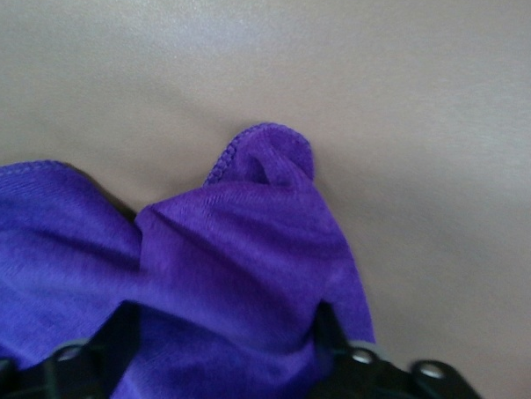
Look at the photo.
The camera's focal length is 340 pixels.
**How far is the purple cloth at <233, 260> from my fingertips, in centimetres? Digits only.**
4.2

